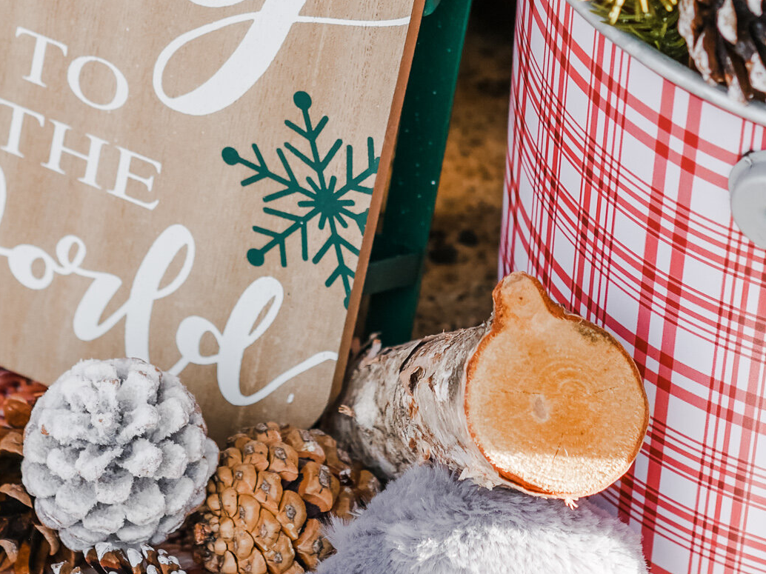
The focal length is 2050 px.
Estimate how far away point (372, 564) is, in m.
0.576
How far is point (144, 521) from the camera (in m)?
0.611
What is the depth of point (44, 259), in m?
0.685
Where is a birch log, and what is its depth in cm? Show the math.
Location: (500, 400)
Opposite edges: (339, 404), (643, 397)
Apparent size = √((643 - 339)² + (404 - 397)²) = 304 px
Real size ≈ 8.4 cm
Depth = focal length · real size / apparent size = 2050 · 8.4 / 304 = 56.6 cm
